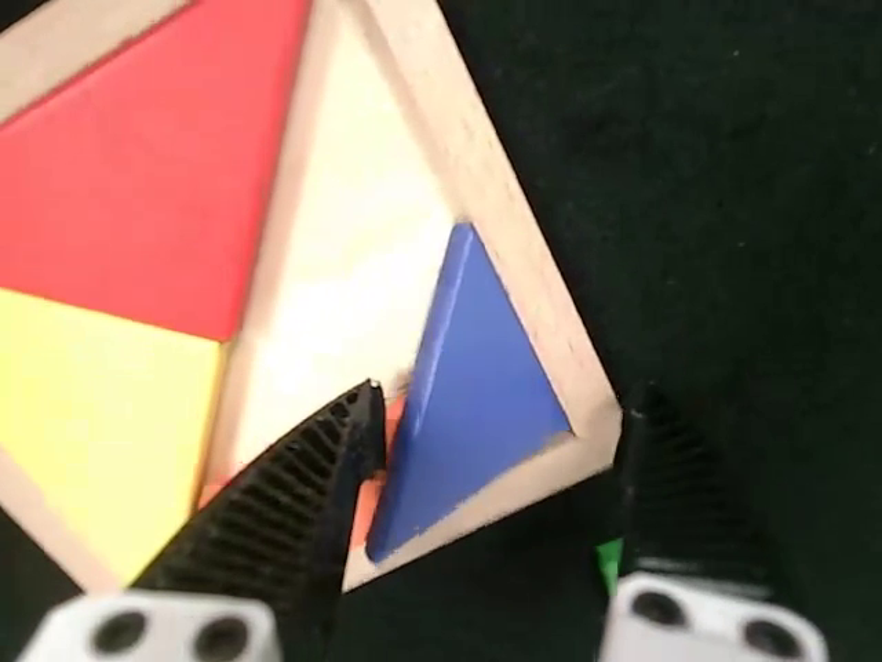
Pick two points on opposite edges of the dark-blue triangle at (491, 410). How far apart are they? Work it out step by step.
Actual size ≈ 3.4 cm
Endpoints: (409, 389), (561, 429)
Size in pixels = √((561 − 409)² + (429 − 389)²) = 157 px
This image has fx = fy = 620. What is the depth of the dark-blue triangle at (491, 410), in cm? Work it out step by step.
Depth = focal length × actual size / size in pixels = 620 × 3.4 / 157 = 13.4 cm
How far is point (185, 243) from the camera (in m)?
0.112
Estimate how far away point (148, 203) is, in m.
0.109
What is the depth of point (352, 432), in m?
0.111
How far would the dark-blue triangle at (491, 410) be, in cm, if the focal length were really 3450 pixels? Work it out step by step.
Depth = focal length × actual size / size in pixels = 3450 × 3.4 / 157 = 74.7 cm
